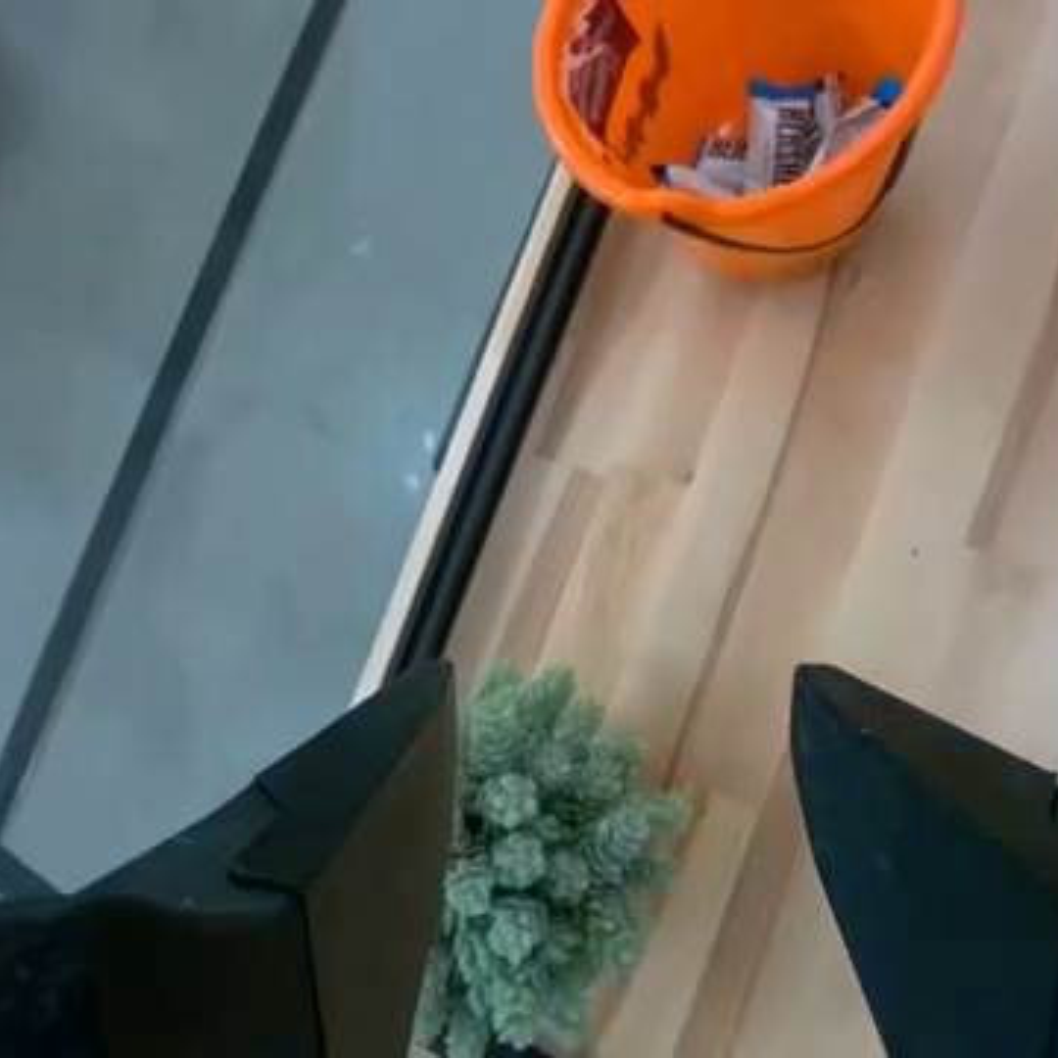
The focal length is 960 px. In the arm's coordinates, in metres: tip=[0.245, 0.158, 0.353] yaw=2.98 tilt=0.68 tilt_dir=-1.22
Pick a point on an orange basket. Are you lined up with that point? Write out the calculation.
Orange basket: pixel (753, 119)
Where the gripper would land if lowered straight down: (858, 751)
Error right in the image ≈ -0.022 m
Error up in the image ≈ 0.302 m
Image right, in the arm's axes = (cos(yaw), sin(yaw)) = (cos(2.98), sin(2.98)) = (-0.987, 0.161)
Image up, in the arm's axes = (-sin(yaw), cos(yaw)) = (-0.161, -0.987)
Move = error right × image right + error up × image up = -0.022 × (-0.987, 0.161) + 0.302 × (-0.161, -0.987) = (-0.027, -0.302) m
Target = tip + move = (0.245, 0.158) + (-0.027, -0.302) = (0.218, -0.144) m
Distance to move = √((-0.027)² + (-0.302)²) = 0.303 m
Lined up (within 0.02 m)? 0.303 ≥ 0.02, so no
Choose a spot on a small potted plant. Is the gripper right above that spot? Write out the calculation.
Small potted plant: pixel (533, 853)
Where the gripper would land if lowered straight down: (858, 751)
Error right in the image ≈ -0.106 m
Error up in the image ≈ -0.039 m
Image right, in the arm's axes = (cos(yaw), sin(yaw)) = (cos(2.98), sin(2.98)) = (-0.987, 0.161)
Image up, in the arm's axes = (-sin(yaw), cos(yaw)) = (-0.161, -0.987)
Move = error right × image right + error up × image up = -0.106 × (-0.987, 0.161) + (-0.039) × (-0.161, -0.987) = (0.111, 0.021) m
Target = tip + move = (0.245, 0.158) + (0.111, 0.021) = (0.356, 0.179) m
Distance to move = √(0.111² + 0.021²) = 0.113 m
Lined up (within 0.02 m)? 0.113 ≥ 0.02, so no
